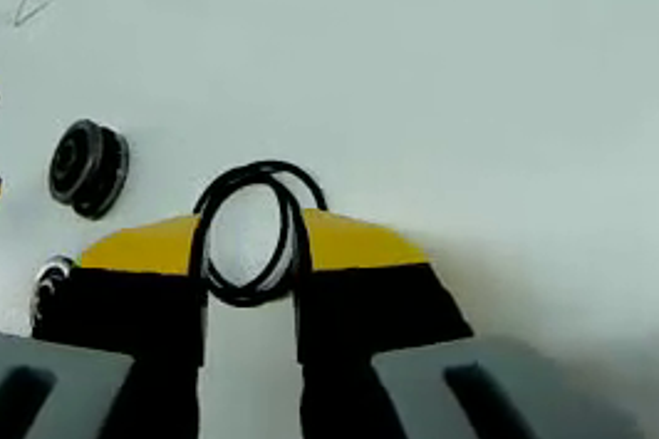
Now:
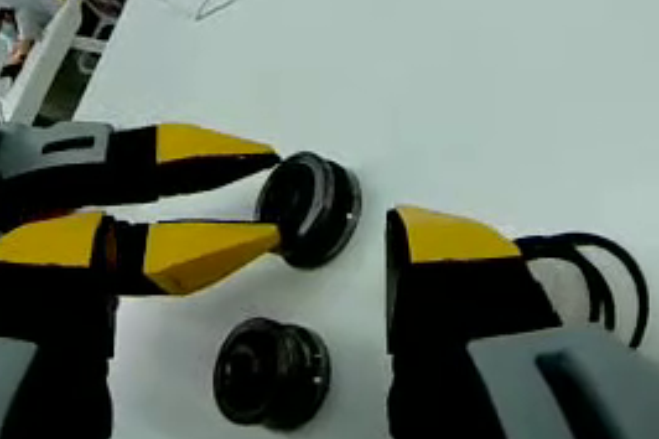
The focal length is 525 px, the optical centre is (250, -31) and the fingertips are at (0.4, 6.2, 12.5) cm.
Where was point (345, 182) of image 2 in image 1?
[114, 143]
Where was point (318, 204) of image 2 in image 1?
[90, 162]
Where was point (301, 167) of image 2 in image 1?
[79, 131]
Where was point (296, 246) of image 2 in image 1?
[72, 200]
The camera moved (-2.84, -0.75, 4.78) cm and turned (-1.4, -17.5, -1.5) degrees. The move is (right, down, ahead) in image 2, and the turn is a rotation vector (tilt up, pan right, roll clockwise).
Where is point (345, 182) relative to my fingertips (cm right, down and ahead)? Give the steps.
Match in image 1: (114, 143)
Lens distortion: too large to triangulate
Depth ≈ 17.6 cm
Right of the camera ≈ 3.4 cm
Down from the camera ≈ 7.7 cm
Offset = (right, down, depth) - fingertips = (3.4, 7.7, 17.6) - (0.4, 6.2, 12.5) = (3.0, 1.5, 5.1) cm
Would the fingertips close on that exact spot? no
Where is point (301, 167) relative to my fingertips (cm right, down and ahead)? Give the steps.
Match in image 1: (79, 131)
Lens distortion: too large to triangulate
Depth ≈ 18.6 cm
Right of the camera ≈ 1.9 cm
Down from the camera ≈ 7.4 cm
Offset = (right, down, depth) - fingertips = (1.9, 7.4, 18.6) - (0.4, 6.2, 12.5) = (1.5, 1.2, 6.1) cm
Would the fingertips close on that exact spot? no
